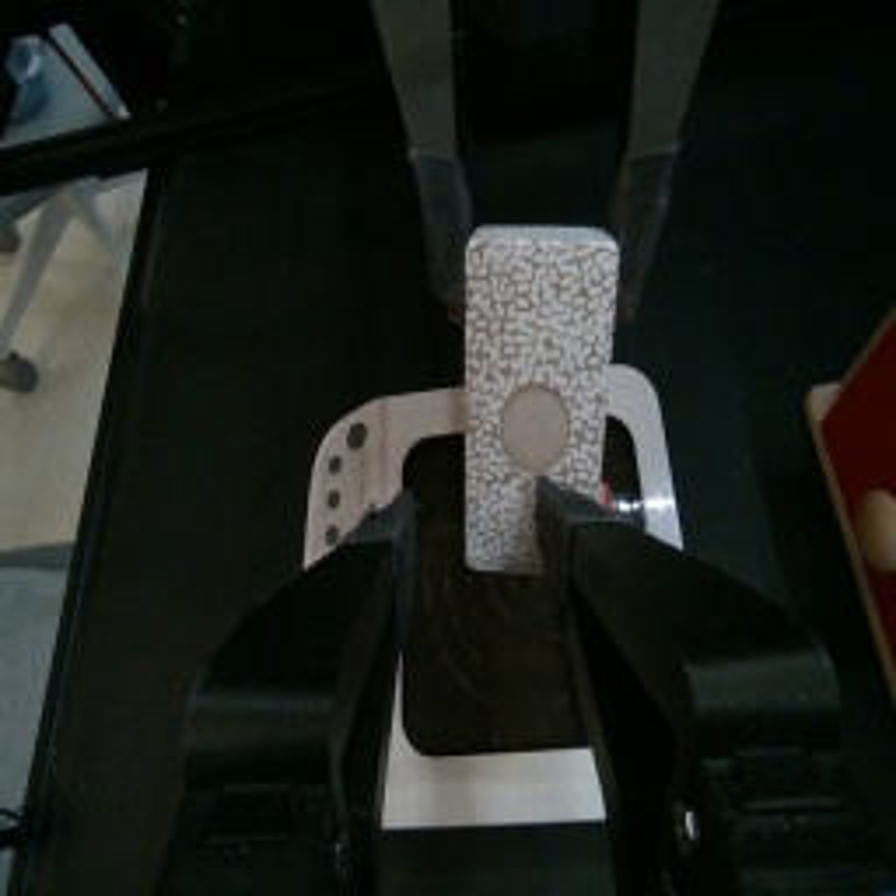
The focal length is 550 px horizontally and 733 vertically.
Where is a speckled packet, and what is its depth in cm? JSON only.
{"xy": [544, 351], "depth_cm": 14.4}
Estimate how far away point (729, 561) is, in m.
0.255
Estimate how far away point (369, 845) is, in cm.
10.0
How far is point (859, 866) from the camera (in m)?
0.062
